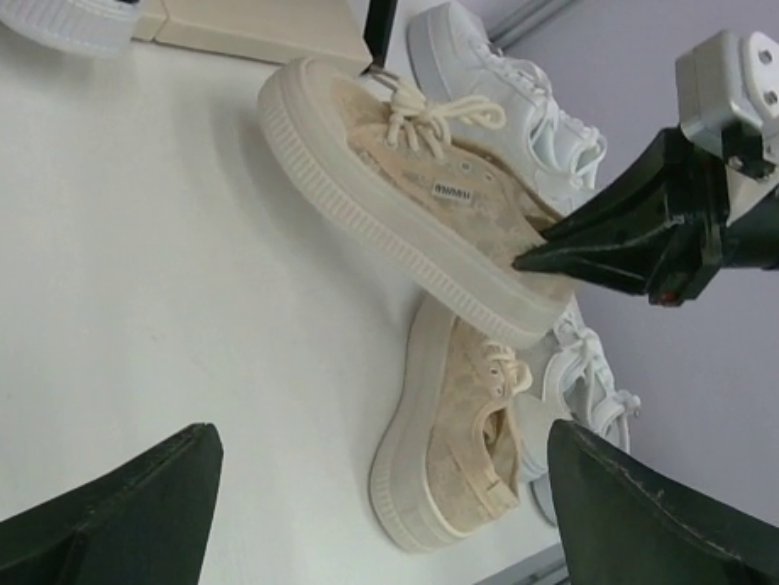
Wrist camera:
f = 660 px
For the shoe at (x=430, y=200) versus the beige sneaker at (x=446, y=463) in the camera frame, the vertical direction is up.
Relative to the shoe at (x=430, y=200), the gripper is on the left.
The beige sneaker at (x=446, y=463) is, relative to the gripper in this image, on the right.
